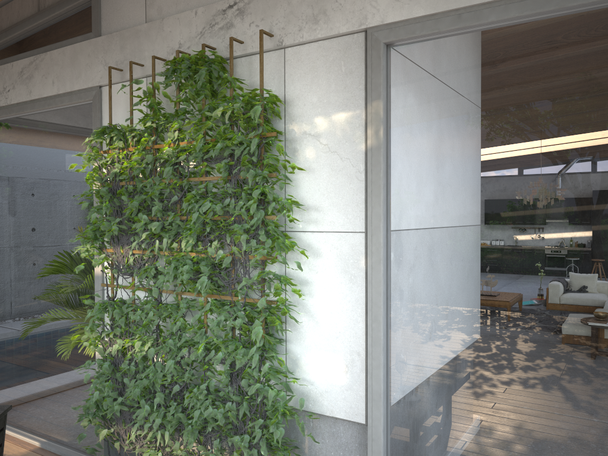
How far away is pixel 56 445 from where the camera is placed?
157 inches

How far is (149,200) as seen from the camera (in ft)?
10.2

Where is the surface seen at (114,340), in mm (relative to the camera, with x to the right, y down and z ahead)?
(-1201, 714, 3343)

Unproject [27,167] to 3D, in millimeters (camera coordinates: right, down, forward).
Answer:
(-2171, -472, 4128)

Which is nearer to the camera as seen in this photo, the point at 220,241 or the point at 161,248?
the point at 220,241

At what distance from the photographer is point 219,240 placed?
301 centimetres

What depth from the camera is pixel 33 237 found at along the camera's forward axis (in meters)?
4.10

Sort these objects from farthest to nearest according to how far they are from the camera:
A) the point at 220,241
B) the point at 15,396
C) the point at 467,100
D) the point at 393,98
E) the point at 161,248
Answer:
the point at 15,396 → the point at 161,248 → the point at 220,241 → the point at 393,98 → the point at 467,100

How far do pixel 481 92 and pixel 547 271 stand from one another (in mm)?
804

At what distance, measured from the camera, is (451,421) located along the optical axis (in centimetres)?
236

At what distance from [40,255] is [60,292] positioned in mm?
361

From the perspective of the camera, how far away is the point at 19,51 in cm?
416

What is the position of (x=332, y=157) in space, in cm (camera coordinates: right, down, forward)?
(14, -36, 264)

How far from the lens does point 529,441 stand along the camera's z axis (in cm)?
219

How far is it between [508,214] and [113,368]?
8.31ft

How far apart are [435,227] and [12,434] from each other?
3.86 meters

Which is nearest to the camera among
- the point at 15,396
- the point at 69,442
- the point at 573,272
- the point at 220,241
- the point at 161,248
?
the point at 573,272

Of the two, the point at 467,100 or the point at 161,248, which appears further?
the point at 161,248

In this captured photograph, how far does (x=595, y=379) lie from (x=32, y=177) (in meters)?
3.95

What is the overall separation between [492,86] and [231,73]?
52.6 inches

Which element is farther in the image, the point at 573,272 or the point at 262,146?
the point at 262,146

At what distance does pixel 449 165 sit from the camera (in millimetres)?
2346

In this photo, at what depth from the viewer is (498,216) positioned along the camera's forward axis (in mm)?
2239
